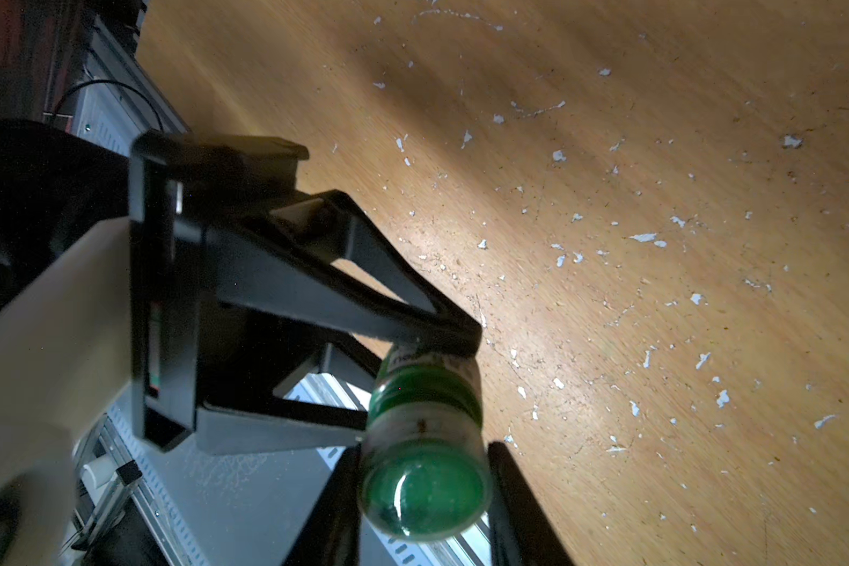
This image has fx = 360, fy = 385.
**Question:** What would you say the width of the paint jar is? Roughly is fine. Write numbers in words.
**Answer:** Three centimetres

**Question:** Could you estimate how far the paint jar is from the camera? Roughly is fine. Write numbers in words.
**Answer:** Eight centimetres

